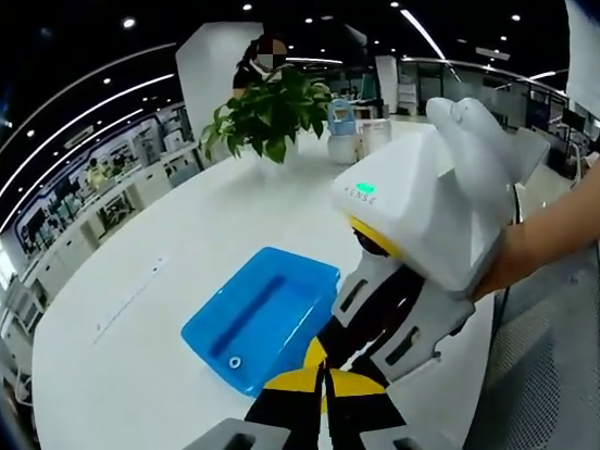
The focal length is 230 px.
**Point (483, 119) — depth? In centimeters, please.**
6.0

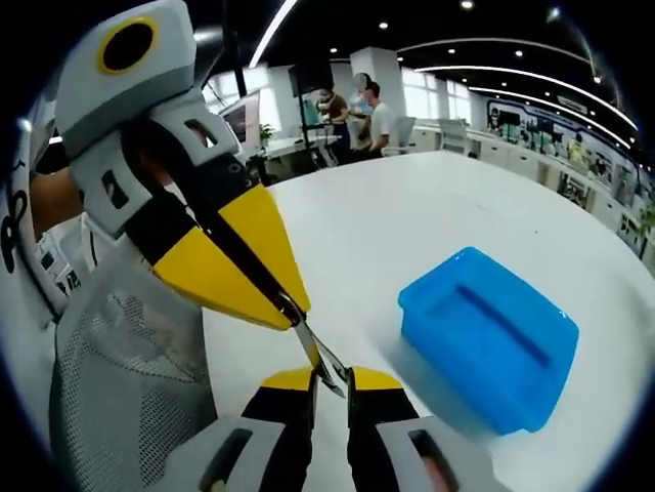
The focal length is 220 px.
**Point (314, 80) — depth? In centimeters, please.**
134.6

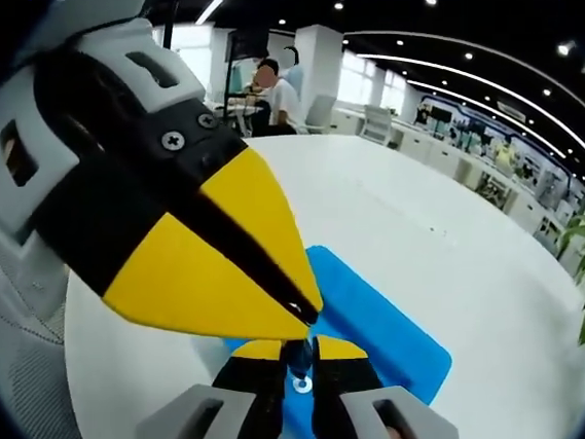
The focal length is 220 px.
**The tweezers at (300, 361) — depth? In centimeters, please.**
8.2

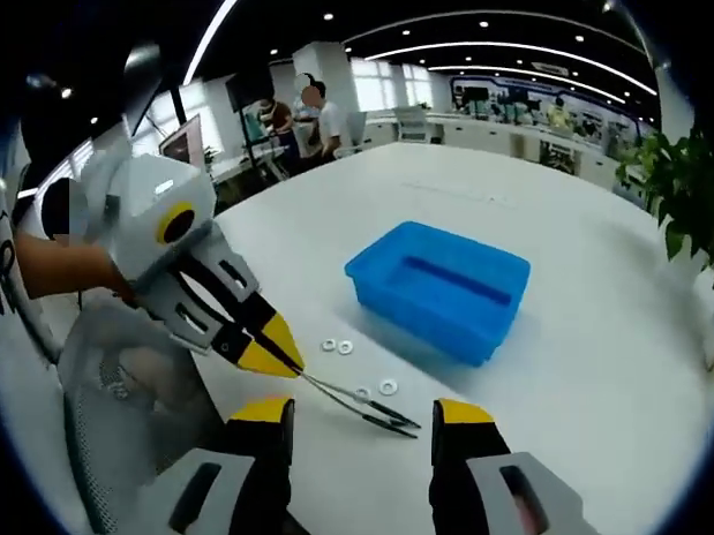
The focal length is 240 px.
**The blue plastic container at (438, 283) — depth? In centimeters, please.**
28.3

